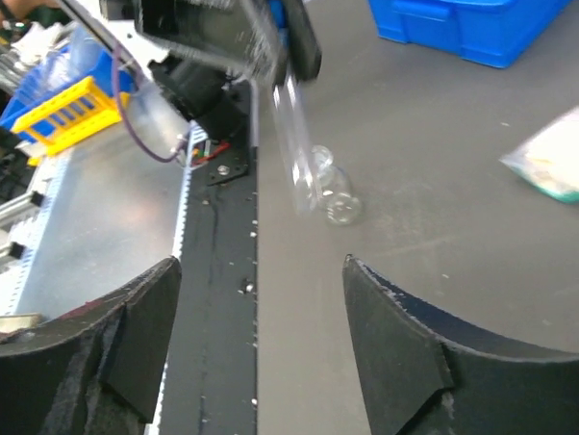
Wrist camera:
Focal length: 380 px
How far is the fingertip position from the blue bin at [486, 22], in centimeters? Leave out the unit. 37.4
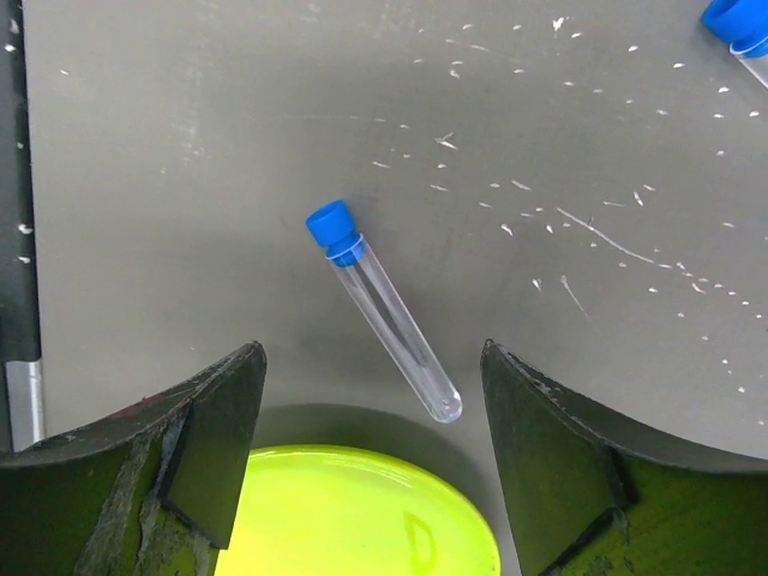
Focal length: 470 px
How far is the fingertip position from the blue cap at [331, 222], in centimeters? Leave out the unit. 4.4
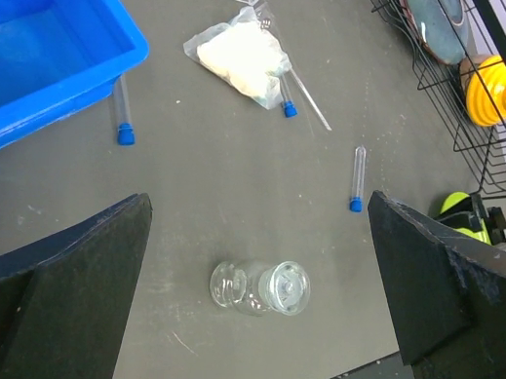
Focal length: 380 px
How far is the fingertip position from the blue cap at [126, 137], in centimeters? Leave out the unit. 20.7
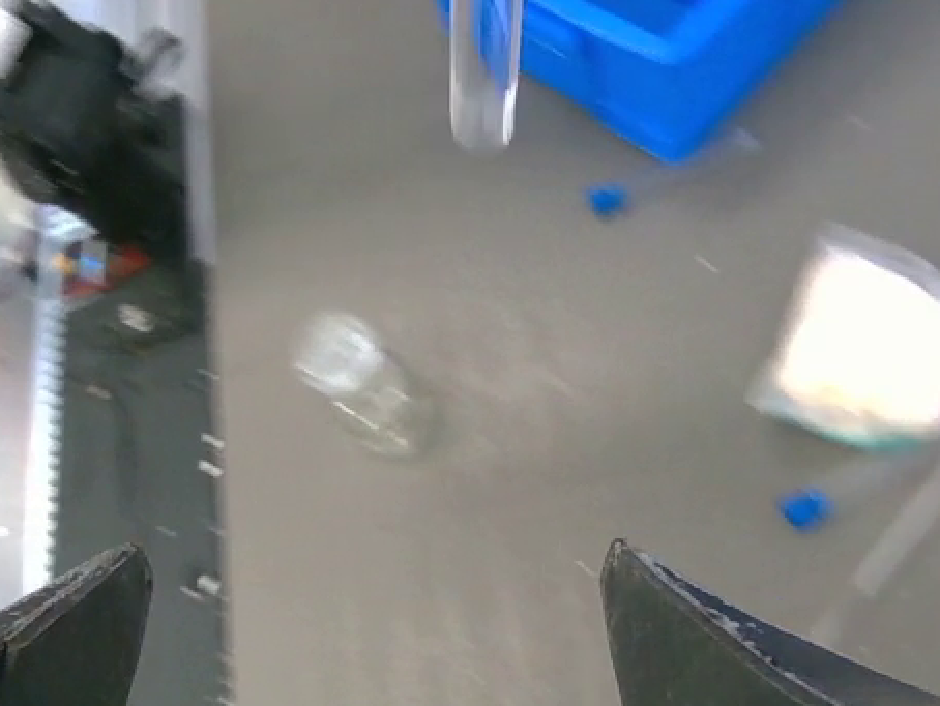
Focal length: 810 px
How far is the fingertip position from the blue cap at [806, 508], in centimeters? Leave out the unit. 27.5
